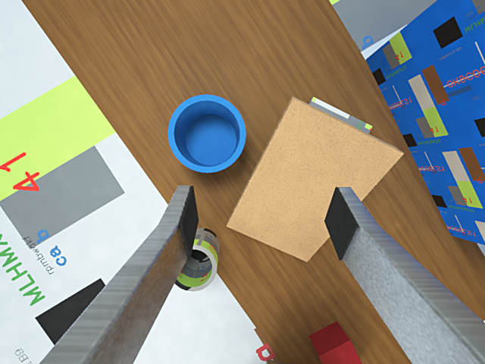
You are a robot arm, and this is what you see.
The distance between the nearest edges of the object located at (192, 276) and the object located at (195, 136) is 57 mm.
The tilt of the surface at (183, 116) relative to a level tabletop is 86 degrees.
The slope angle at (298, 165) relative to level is 28 degrees.
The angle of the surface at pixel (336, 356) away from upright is 90 degrees.
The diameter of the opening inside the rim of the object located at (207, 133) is 55 mm.
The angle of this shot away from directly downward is 4 degrees.
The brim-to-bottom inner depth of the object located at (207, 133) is 34 mm.
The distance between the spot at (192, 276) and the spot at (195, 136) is 129 mm.
